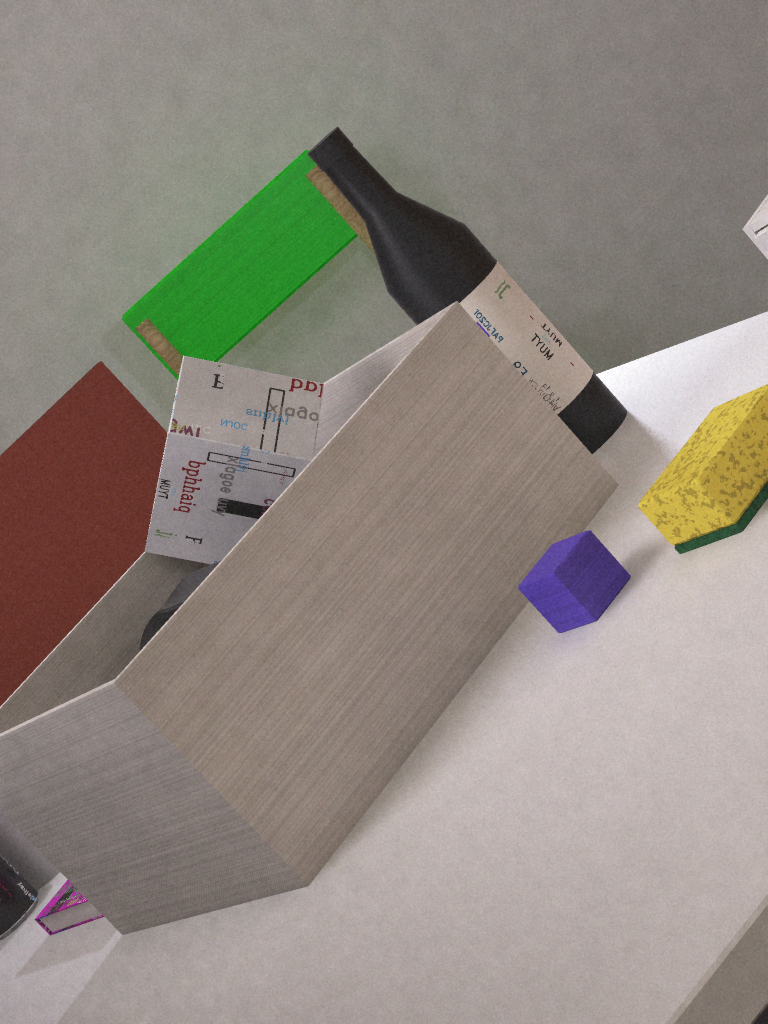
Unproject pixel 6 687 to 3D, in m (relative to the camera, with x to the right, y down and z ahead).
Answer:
(-0.428, 0.199, 2.617)

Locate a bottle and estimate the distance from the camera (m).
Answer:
[466, 273], 1.673 m

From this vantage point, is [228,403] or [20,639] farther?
[20,639]

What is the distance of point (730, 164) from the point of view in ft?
13.866

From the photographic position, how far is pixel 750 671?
3.734 ft

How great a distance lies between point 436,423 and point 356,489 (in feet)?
0.271

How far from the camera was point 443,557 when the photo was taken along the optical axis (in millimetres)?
1489

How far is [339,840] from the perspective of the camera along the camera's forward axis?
54.85 inches

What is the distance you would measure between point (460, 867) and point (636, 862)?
179 millimetres

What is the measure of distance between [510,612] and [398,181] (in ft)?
9.075

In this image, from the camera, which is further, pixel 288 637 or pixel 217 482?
pixel 217 482

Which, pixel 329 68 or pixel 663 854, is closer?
pixel 663 854

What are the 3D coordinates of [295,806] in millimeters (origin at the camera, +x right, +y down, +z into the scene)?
(-53, 177, 1383)

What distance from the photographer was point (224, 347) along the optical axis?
3859 mm

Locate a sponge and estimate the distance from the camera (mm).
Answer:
(714,476), 1313 mm

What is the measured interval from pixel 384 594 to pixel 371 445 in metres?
0.098

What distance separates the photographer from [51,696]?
62.96 inches

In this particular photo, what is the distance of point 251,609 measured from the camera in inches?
55.26

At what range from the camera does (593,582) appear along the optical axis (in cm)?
138.2
